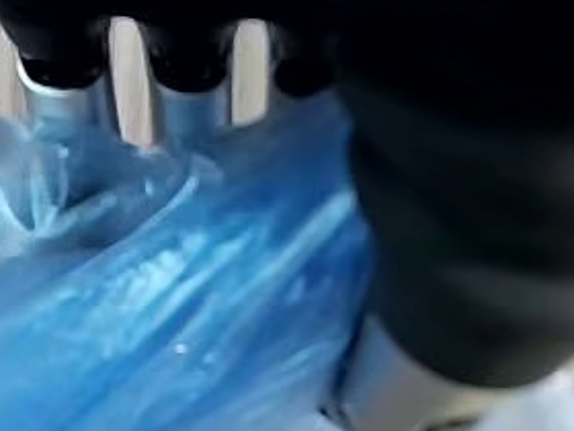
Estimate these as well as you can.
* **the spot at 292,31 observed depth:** 10 centimetres.
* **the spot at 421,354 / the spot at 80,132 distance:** 8 centimetres.
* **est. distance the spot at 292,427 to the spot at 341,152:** 5 centimetres.
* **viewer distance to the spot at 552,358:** 7 centimetres.
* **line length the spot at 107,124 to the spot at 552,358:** 10 centimetres.
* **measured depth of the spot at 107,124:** 14 centimetres.
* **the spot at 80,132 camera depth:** 13 centimetres.
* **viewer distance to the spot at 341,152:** 11 centimetres.
